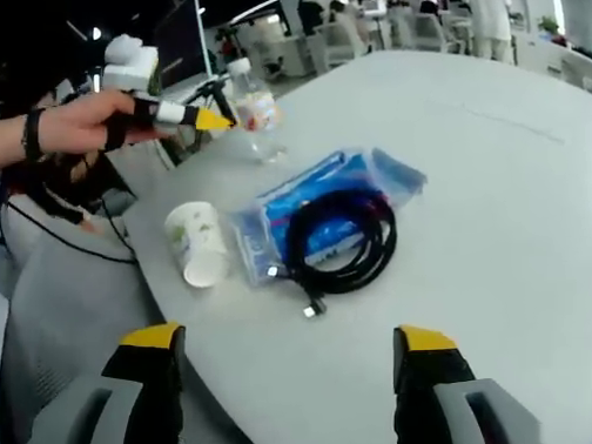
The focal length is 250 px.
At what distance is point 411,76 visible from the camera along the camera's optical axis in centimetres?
55.1

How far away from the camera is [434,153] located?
30.6 cm

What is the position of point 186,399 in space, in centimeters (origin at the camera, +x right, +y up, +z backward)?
(-9.9, -16.9, -17.2)

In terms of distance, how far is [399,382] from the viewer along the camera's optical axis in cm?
7.7

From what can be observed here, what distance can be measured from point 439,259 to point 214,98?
72.3 centimetres

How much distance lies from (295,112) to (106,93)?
43.5 centimetres

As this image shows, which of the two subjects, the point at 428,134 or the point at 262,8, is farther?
the point at 262,8

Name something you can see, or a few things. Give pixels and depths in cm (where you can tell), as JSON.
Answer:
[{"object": "bottle", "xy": [254, 106], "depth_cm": 33.5}, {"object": "blue packet", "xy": [318, 180], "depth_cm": 27.4}, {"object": "paper cup", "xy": [199, 243], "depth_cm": 23.7}, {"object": "coiled black cable", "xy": [342, 241]}]

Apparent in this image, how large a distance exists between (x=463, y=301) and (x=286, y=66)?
14.131ft

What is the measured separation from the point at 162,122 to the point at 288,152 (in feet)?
0.728

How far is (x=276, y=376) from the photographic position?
17.4 centimetres

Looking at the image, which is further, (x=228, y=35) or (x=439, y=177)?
(x=228, y=35)

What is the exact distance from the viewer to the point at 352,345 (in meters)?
0.177

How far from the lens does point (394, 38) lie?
2638 mm

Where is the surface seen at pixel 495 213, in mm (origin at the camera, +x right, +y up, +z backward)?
(219, 6, -209)

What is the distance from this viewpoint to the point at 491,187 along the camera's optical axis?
232 millimetres

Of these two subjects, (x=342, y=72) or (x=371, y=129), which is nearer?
(x=371, y=129)

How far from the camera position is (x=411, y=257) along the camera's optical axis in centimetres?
21.4
